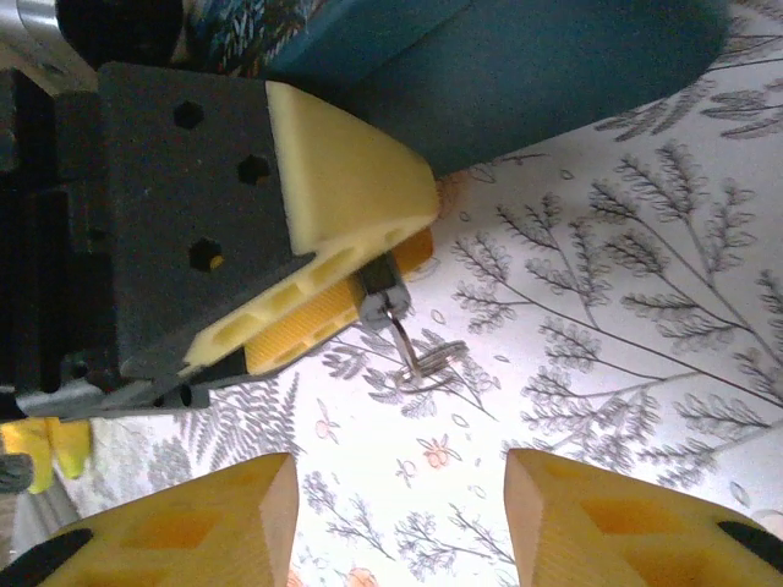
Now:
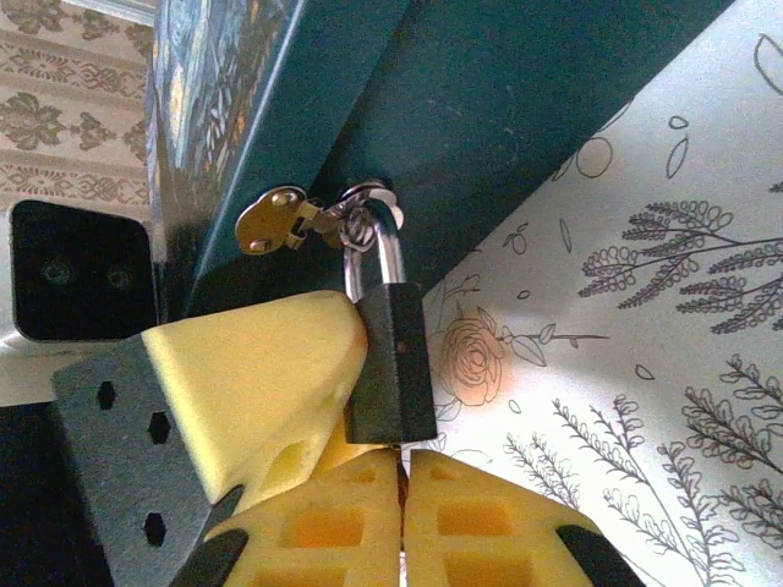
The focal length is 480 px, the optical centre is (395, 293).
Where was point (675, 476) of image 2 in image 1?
[578, 239]
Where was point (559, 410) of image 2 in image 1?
[501, 212]
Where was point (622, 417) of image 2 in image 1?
[547, 208]
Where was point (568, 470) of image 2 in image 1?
[501, 254]
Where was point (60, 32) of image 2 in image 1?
out of view
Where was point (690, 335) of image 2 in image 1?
[601, 145]
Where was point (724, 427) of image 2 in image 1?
[613, 201]
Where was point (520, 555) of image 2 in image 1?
on the gripper
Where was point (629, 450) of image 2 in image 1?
[549, 230]
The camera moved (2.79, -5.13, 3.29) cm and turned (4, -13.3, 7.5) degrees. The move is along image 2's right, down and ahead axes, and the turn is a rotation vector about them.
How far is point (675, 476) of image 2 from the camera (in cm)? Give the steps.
Same point in image 1: (578, 239)
Lens distortion: small
With the camera's turn undone = (578, 239) rotated by (-4, 13.3, -7.5) degrees = (710, 234)
Parallax in y = 234 - 476 = -242 px
Pixels from centre = 234 - 293 = -59 px
Depth = (focal length * move down - pixels from centre * move ahead) / parallax = (480 * (-5.13) - (-59) * 3.29) / (-242) = (-2462.4 - (-194.11)) / (-242) = -2268.29 / (-242) = 9.4 cm
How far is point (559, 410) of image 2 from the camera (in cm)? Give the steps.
Same point in image 1: (501, 212)
Lens distortion: small
With the camera's turn undone = (501, 212) rotated by (-4, 13.3, -7.5) degrees = (614, 219)
Parallax in y = 219 - 410 = -191 px
Pixels from centre = 219 - 293 = -74 px
Depth = (focal length * move down - pixels from centre * move ahead) / parallax = (480 * (-5.13) - (-74) * 3.29) / (-191) = (-2462.4 - (-243.46)) / (-191) = -2218.94 / (-191) = 11.6 cm
